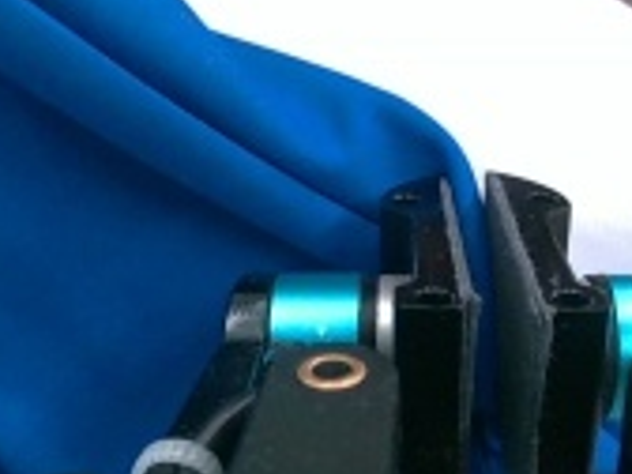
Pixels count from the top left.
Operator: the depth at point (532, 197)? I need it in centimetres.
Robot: About 10.6 centimetres
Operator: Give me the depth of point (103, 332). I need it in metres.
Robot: About 0.145 metres
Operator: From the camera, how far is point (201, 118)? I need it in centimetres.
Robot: About 14.8 centimetres
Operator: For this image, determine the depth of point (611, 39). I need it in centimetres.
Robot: About 29.2 centimetres
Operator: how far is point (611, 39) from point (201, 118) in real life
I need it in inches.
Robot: About 7.9 inches
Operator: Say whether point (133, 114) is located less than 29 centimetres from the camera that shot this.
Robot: Yes
